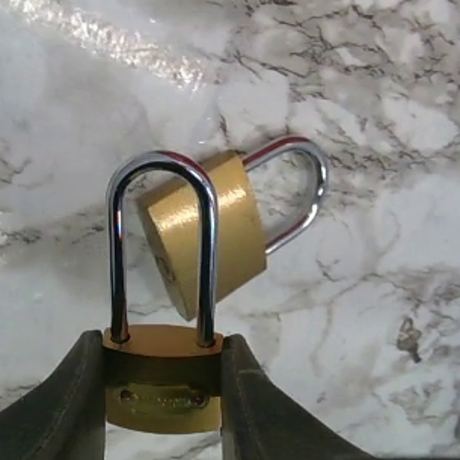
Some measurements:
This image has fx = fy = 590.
width of the small brass padlock at (160, 365) in scene	2.5 centimetres
